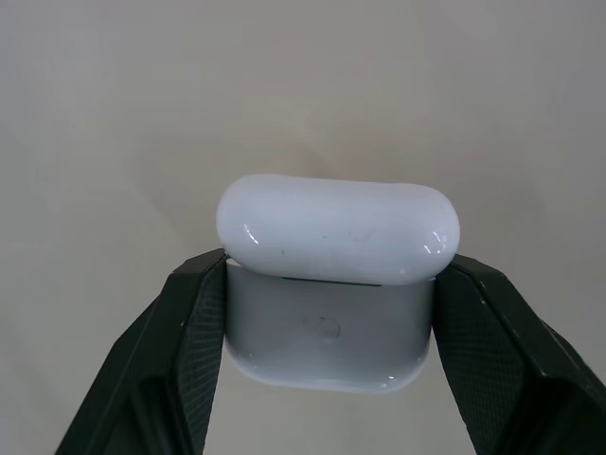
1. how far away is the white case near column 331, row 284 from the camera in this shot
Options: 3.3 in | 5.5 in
3.3 in
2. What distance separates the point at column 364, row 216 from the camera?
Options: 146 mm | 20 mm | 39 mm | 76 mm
76 mm
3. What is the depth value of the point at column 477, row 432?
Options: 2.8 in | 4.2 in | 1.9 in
2.8 in
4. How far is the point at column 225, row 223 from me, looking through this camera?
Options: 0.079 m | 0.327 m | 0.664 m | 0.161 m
0.079 m
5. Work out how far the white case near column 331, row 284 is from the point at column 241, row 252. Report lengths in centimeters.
2.1 cm
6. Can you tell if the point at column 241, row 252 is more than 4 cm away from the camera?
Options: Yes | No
Yes
